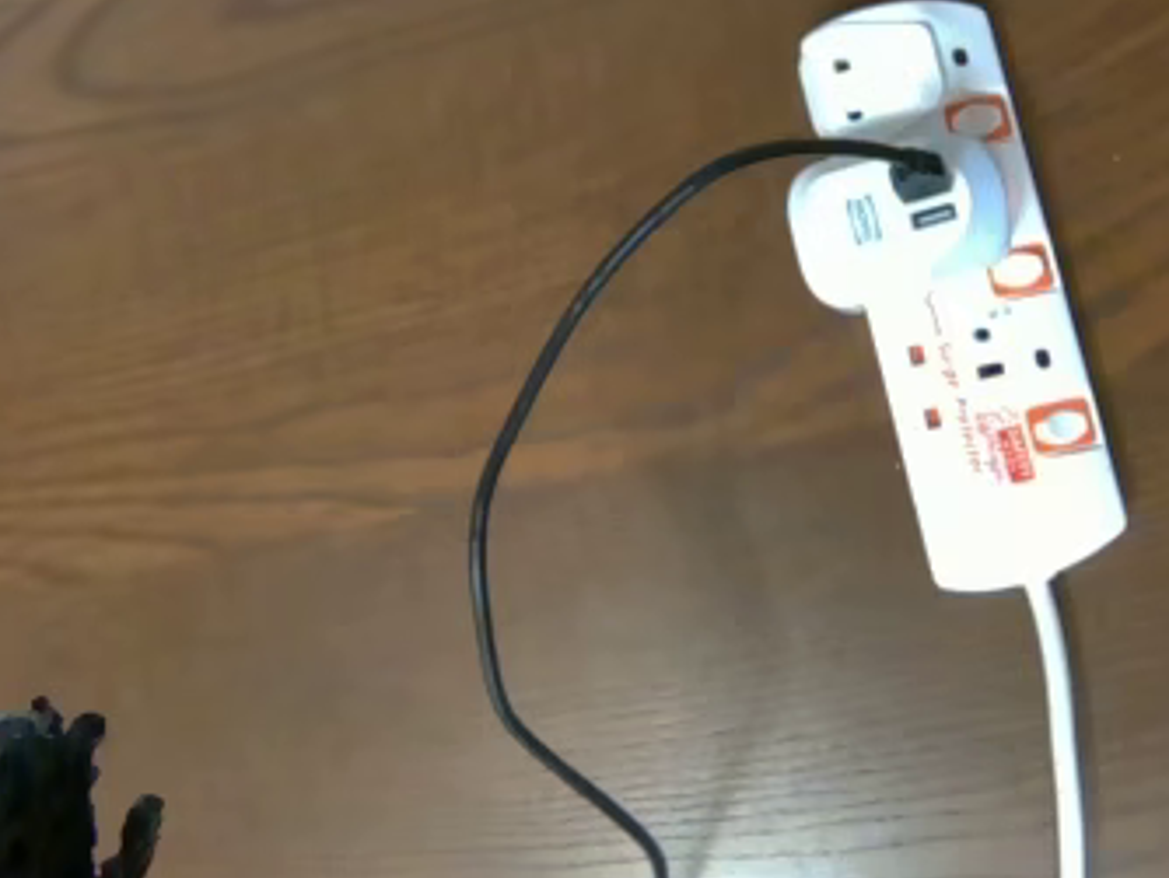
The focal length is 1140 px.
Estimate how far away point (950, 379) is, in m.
0.389
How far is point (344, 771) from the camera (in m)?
0.477
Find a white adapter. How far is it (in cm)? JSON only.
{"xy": [929, 253], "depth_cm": 36.5}
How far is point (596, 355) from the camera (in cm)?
45.7
